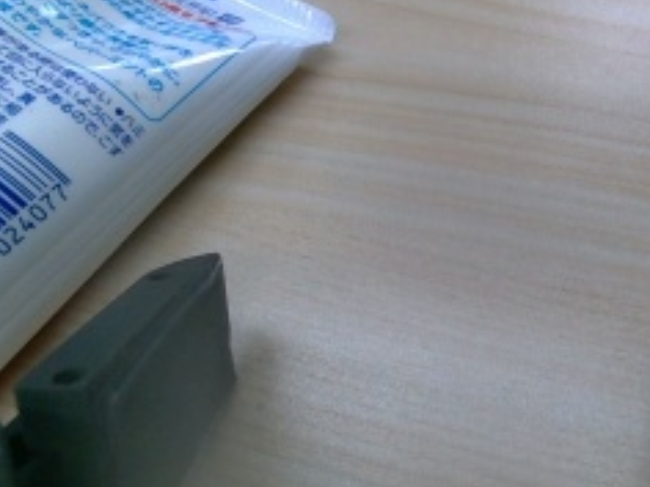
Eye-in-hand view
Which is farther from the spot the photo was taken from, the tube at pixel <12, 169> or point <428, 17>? point <428, 17>
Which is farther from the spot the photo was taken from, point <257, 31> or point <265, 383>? point <257, 31>
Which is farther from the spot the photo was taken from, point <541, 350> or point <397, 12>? point <397, 12>
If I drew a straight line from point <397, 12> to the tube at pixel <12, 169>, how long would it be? 9.1cm
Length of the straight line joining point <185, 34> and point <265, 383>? 7.1cm
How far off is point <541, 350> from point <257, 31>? 8.6cm
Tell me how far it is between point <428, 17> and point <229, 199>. 6.5cm
